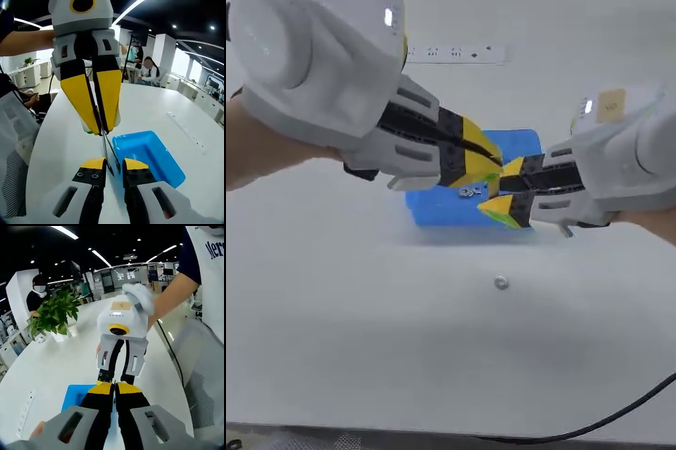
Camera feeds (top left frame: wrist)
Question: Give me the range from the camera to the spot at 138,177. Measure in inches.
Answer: 2.6in

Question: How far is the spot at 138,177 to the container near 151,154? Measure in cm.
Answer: 21.1cm

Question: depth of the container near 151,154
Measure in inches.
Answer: 9.6in

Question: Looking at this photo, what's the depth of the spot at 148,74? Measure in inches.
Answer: 81.2in

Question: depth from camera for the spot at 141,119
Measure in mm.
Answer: 393mm

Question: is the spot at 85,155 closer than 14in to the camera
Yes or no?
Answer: yes

